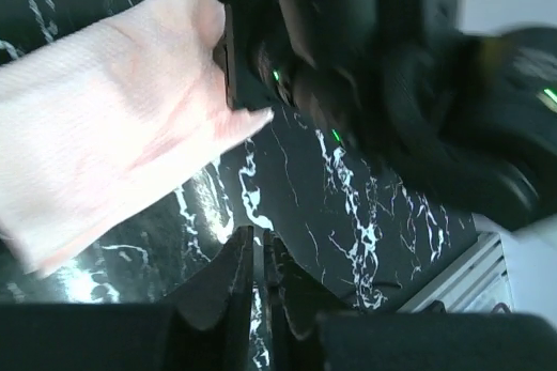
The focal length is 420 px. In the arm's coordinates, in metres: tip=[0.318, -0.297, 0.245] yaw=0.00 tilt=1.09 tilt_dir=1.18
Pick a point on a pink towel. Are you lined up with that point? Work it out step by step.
Pink towel: pixel (71, 137)
Going straight down, the gripper lands at: (97, 227)
Error right in the picture ~ -0.024 m
Error up in the picture ~ 0.066 m
Picture right, in the arm's axes = (cos(yaw), sin(yaw)) = (cos(0.00), sin(0.00)) = (1.000, 0.000)
Picture up, in the arm's axes = (-sin(yaw), cos(yaw)) = (0.000, 1.000)
Move = error right * picture right + error up * picture up = -0.024 * (1.000, 0.000) + 0.066 * (0.000, 1.000) = (-0.024, 0.066) m
Target = tip + move = (0.318, -0.297) + (-0.024, 0.066) = (0.294, -0.231) m
Length of the move = sqrt((-0.024)**2 + 0.066**2) = 0.070 m
Lined up (within 0.02 m)? 0.070 >= 0.02, so no
